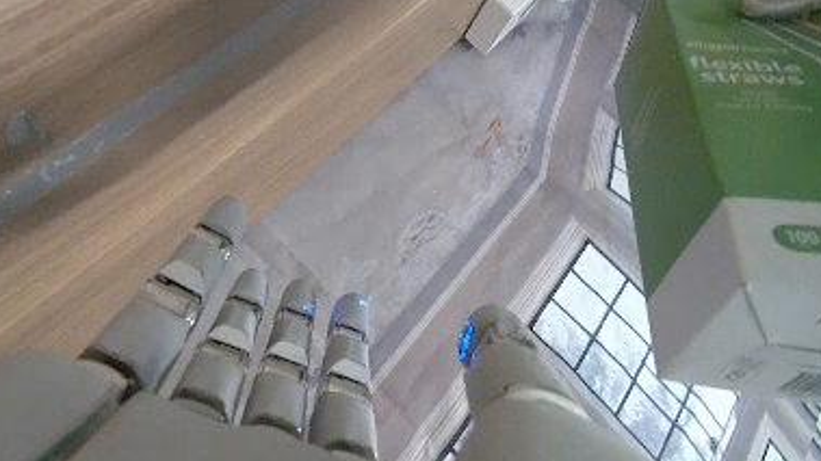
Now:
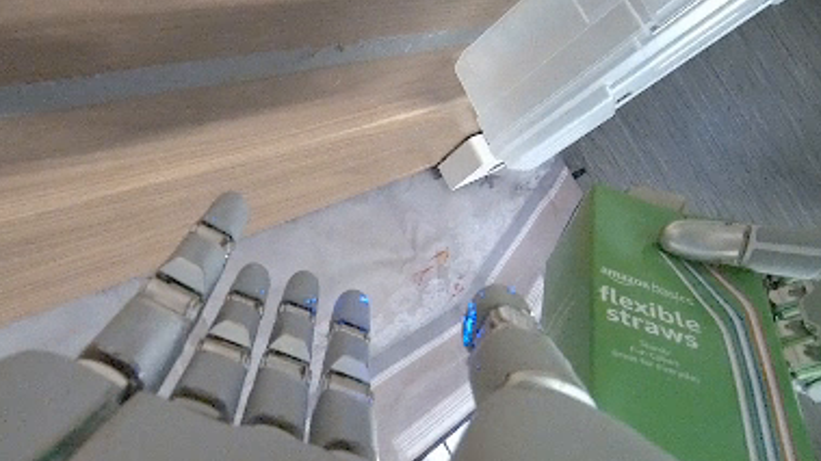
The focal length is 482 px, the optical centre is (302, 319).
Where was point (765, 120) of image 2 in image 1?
out of view
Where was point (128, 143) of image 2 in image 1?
[223, 114]
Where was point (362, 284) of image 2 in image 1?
[429, 180]
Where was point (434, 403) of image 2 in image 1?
[532, 266]
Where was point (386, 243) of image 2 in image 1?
[439, 132]
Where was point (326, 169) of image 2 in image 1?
[370, 79]
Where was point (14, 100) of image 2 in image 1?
[147, 106]
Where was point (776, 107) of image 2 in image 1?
out of view
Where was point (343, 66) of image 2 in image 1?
out of view
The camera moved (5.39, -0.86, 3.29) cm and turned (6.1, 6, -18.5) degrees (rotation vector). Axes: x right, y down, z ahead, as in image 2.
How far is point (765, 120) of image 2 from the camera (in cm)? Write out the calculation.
Same point in image 1: out of view, so can't triangulate
Depth by eye ≈ 139.3 cm
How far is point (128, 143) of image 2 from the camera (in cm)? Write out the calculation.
Same point in image 1: (223, 114)
Lens distortion: small, but non-square pixels can throw off triangulation
Depth by eye ≈ 28.0 cm
